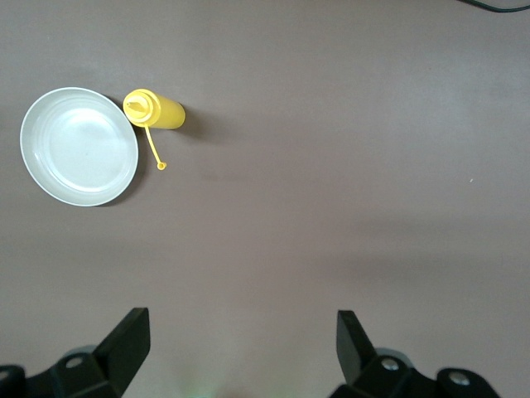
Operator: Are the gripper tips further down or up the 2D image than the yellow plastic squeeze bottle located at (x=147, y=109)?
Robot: Down.
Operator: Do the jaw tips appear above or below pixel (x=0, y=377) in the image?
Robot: Above.
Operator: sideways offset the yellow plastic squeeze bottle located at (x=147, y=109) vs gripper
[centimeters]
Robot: 13.8 cm left.
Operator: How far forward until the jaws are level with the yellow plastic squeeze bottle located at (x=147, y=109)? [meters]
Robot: 0.260 m.
